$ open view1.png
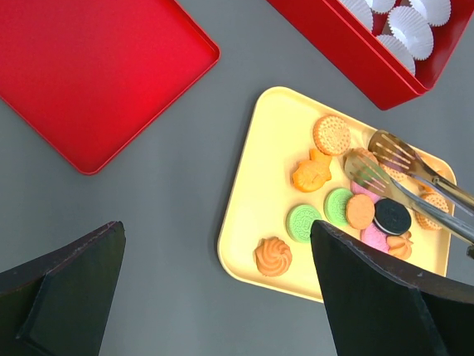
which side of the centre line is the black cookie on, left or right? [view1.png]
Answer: Right
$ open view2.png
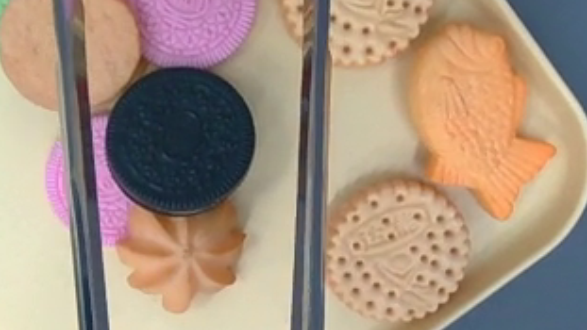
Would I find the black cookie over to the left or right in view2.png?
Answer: Left
